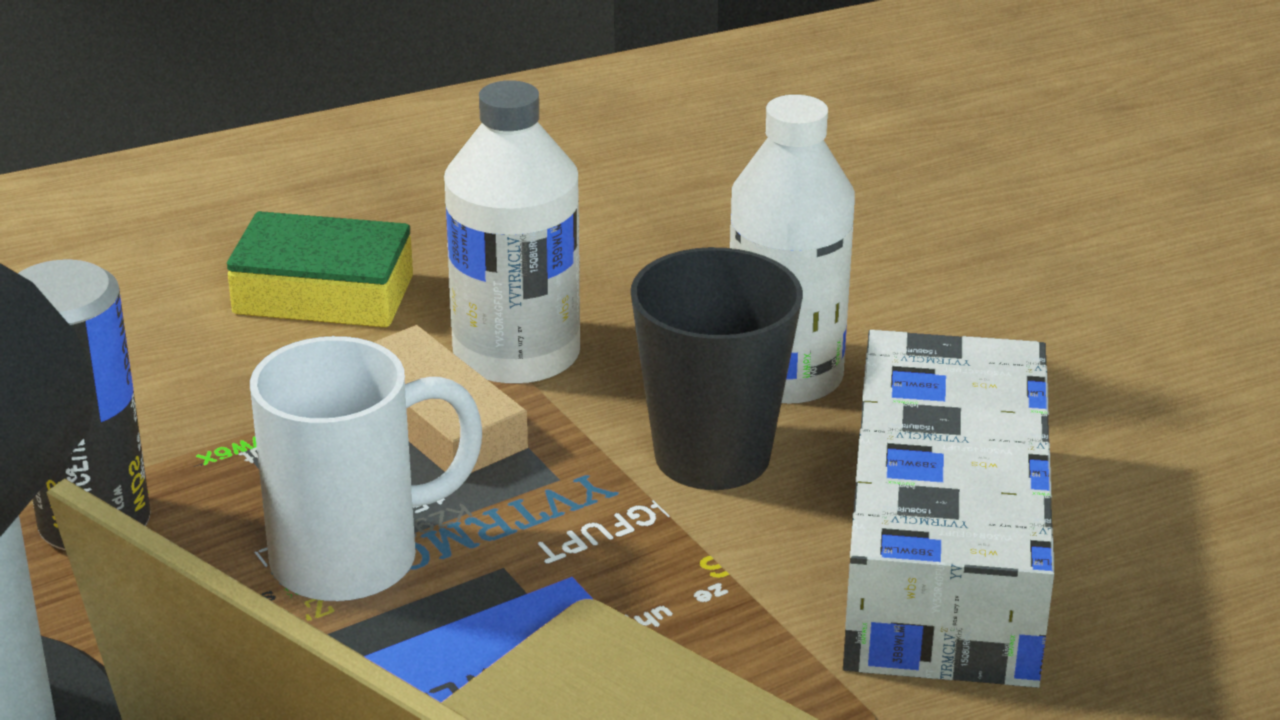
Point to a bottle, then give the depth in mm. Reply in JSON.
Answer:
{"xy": [802, 234], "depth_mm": 1148}

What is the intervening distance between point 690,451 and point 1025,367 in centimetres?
16.6

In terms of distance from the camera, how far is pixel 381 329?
1.261 meters

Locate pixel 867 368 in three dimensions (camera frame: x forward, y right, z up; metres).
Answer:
(1.114, 0.109, -0.004)

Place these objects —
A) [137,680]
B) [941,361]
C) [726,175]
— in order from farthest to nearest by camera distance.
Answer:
[726,175] → [941,361] → [137,680]

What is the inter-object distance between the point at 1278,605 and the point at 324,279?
1.704 ft

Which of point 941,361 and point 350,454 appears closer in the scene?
point 350,454

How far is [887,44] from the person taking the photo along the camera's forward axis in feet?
5.099

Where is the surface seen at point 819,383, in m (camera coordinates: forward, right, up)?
(1.203, 0.093, -0.012)

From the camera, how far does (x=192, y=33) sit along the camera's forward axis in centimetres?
351.2

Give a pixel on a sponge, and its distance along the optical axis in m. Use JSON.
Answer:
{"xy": [320, 269], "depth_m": 1.247}

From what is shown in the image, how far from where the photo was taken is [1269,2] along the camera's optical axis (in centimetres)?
161.1

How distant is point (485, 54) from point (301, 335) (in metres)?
2.245

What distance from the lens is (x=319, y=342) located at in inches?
41.95

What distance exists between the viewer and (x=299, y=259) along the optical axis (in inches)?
49.45

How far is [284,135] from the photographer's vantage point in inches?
56.87

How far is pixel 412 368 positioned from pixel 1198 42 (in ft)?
2.144

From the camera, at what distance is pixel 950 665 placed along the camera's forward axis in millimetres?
1021

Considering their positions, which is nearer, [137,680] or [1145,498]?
[137,680]
